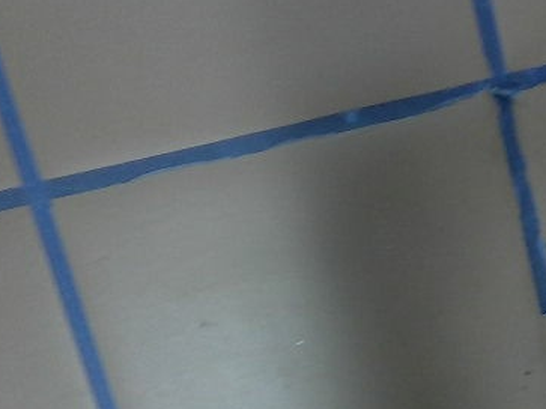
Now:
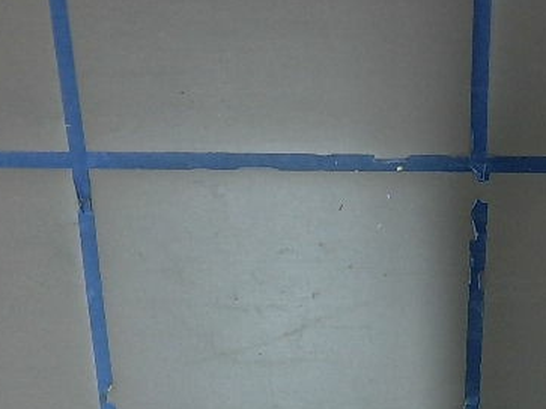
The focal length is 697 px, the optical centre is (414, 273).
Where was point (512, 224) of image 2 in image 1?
out of view
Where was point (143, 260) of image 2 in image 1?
out of view
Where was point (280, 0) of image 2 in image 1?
out of view
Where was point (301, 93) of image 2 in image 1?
out of view
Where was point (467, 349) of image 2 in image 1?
out of view
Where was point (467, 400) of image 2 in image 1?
out of view
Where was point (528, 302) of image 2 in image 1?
out of view
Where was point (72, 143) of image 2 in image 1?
out of view
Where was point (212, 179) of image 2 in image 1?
out of view
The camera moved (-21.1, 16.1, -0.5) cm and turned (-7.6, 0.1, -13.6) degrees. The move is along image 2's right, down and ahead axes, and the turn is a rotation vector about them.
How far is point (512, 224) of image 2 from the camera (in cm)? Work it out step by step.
Same point in image 1: out of view, so can't triangulate
Depth ≈ 42.5 cm
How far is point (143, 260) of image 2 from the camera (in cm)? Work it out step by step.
Same point in image 1: out of view, so can't triangulate
Depth ≈ 43.2 cm
